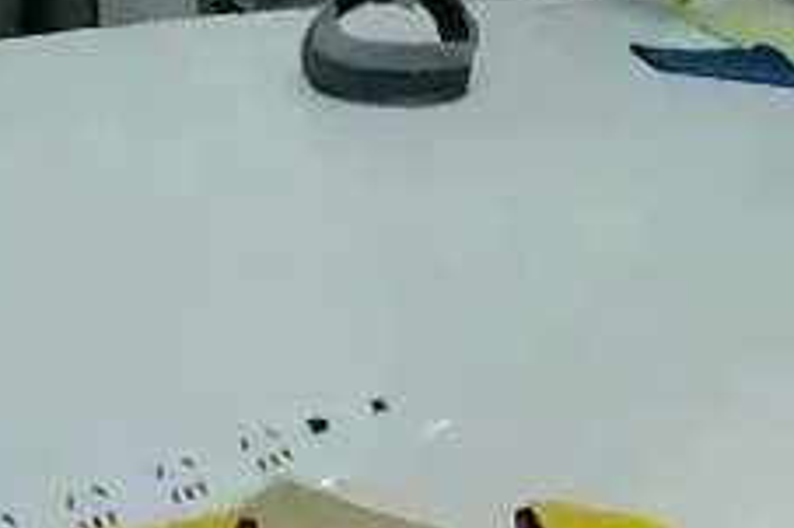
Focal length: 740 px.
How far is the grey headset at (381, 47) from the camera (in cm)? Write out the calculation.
Actual size ≈ 16.6 cm
Edge pixels: (302, 47), (477, 47)
Apparent size = 477 - 302 = 175 px
Depth = focal length × actual size / apparent size = 740 × 16.6 / 175 = 70.2 cm
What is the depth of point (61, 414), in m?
0.310
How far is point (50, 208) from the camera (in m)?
0.455
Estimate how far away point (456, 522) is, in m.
0.291
